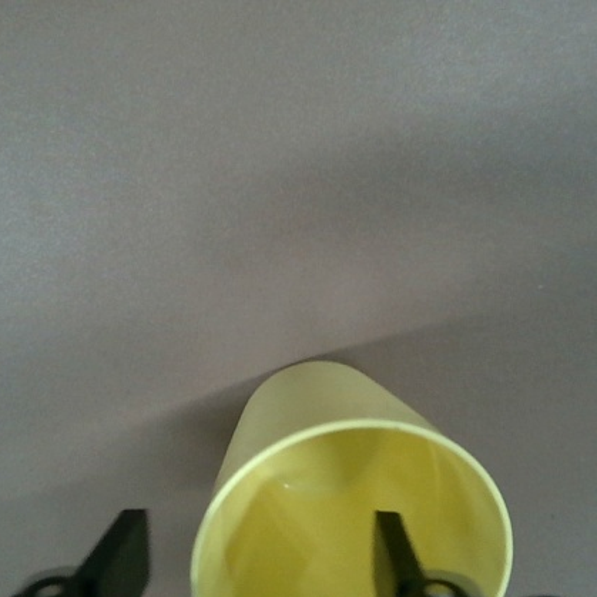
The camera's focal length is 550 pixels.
Sideways distance, fingertips to the cup (m)? right: 0.022 metres
Depth of the cup from the viewer (m)? 0.207 metres
For the gripper to line up with the cup, what vertical move in the tool frame is needed (m)? up: 0.019 metres
